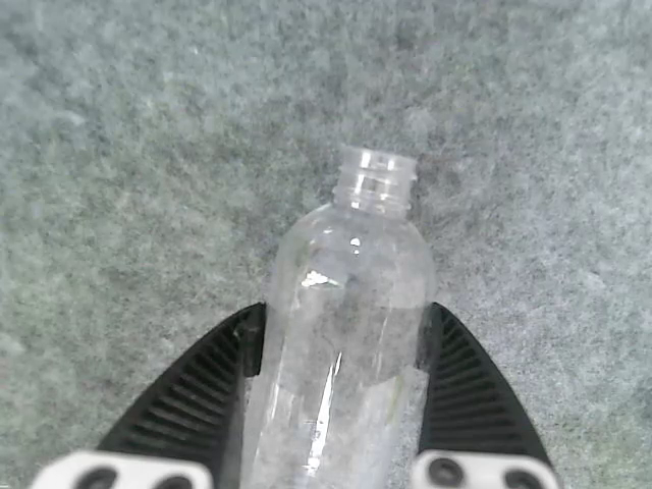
Camera distance of the spot at pixel x=633, y=16 (meters)?
0.137 m

Let me know the depth of the spot at pixel x=493, y=177. In meters, please.
0.143 m

Length of the straight line joining the spot at pixel x=215, y=299 and the spot at pixel x=235, y=292 (meters)?
0.006 m

Looking at this photo, what's the depth of the spot at pixel x=74, y=134 (meters)?
0.123 m

